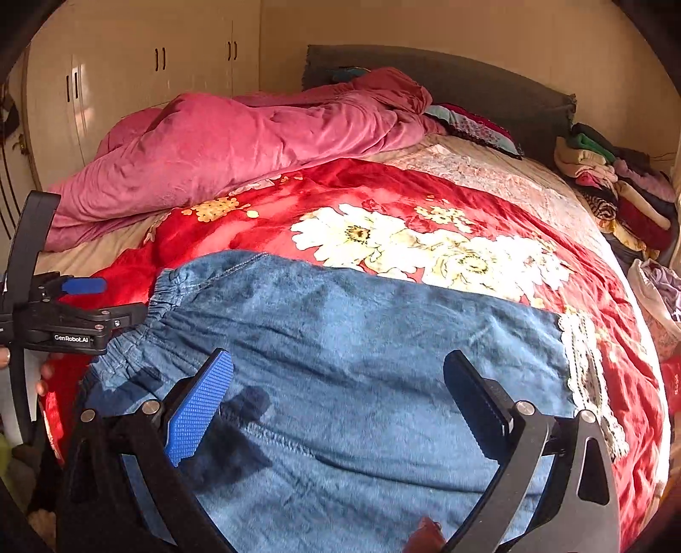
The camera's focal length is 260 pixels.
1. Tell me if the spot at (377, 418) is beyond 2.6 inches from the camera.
yes
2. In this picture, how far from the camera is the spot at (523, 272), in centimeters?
29.7
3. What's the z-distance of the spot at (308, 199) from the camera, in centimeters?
40.7
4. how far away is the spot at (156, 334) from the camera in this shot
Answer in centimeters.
18.9
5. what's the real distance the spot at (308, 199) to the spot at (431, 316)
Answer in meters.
0.276
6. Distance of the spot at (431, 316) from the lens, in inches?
9.1
